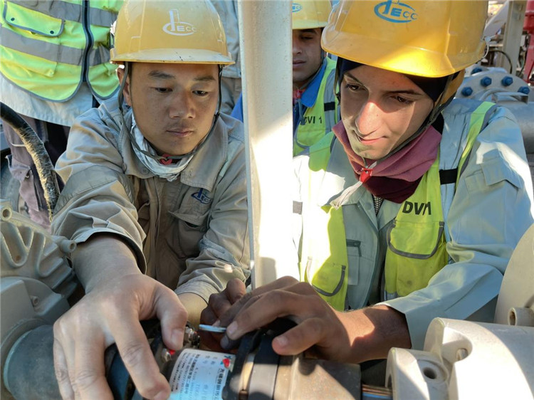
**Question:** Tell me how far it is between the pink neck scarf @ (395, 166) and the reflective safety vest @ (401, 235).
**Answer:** 0.11m

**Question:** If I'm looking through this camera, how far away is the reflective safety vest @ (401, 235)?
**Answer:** 1.20m

